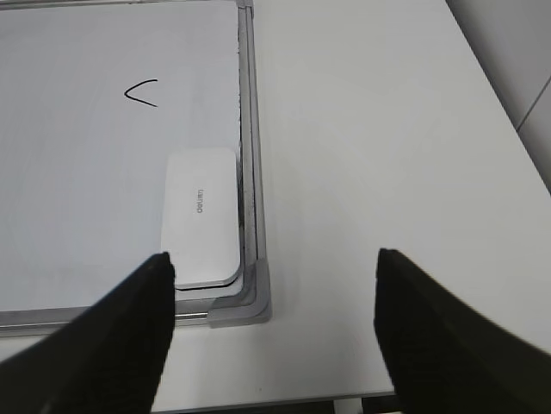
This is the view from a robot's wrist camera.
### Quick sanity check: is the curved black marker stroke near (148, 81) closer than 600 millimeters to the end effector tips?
yep

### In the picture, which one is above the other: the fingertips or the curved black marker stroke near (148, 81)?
the curved black marker stroke near (148, 81)

